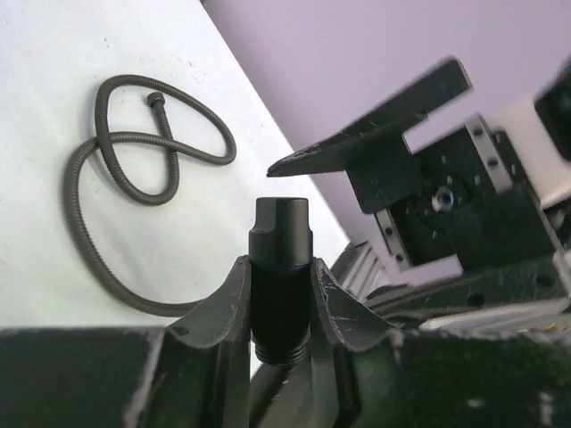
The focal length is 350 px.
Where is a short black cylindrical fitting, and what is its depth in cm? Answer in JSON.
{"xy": [280, 235], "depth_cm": 12.9}
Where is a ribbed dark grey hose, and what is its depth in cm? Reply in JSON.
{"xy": [105, 138], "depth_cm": 39.0}
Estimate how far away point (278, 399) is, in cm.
44.3
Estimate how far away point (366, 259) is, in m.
0.822
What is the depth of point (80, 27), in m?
0.466
